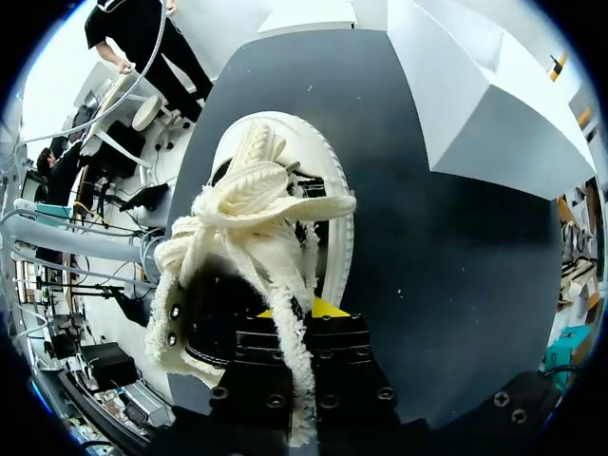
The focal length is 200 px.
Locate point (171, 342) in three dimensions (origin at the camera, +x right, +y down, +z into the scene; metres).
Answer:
(-0.069, 0.060, 0.073)

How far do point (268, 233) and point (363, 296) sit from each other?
142 millimetres

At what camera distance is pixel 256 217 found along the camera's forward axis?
8.1 cm

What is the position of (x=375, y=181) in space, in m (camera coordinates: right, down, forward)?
(0.077, -0.048, 0.207)

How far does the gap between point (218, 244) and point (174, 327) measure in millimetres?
53

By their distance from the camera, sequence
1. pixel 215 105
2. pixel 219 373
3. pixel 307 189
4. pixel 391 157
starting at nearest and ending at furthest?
pixel 219 373 → pixel 307 189 → pixel 391 157 → pixel 215 105

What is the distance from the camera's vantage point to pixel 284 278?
0.284 ft

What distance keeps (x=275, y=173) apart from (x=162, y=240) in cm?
101.0

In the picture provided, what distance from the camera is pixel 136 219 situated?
2.724 ft

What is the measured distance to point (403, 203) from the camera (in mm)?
197

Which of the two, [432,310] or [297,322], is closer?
[297,322]

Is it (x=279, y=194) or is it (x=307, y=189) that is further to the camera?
(x=307, y=189)

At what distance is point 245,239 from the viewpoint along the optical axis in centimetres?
8.5

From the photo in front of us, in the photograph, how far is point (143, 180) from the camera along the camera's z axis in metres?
1.235

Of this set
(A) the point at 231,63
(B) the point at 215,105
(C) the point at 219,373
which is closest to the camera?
(C) the point at 219,373

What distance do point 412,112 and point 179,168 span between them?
1.520 m

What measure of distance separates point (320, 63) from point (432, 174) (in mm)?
262

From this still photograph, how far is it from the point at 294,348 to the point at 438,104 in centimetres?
24.0

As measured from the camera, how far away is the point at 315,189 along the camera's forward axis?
12.0 centimetres

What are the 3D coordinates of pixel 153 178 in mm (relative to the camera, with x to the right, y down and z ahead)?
(-1268, -396, 1289)

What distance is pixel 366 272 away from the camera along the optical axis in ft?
0.627

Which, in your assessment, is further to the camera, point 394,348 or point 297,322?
point 394,348

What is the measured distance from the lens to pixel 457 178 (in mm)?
187
